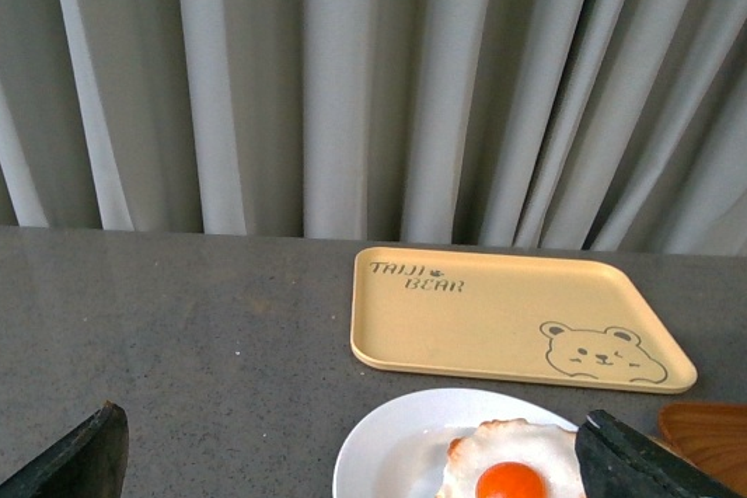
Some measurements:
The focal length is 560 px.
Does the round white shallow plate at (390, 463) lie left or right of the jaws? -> right
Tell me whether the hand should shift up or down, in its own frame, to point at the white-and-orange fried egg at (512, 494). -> down
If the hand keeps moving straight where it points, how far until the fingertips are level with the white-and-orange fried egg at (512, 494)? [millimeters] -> around 154 millimeters
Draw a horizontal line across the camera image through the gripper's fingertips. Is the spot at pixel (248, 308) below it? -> no
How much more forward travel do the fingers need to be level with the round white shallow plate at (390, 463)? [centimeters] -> around 20.3 centimeters
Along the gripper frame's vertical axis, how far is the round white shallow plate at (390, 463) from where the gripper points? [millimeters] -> 218 millimeters down
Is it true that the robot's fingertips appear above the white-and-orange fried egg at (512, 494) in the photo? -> yes
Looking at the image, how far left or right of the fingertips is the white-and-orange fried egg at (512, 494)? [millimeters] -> 119 millimeters to the right
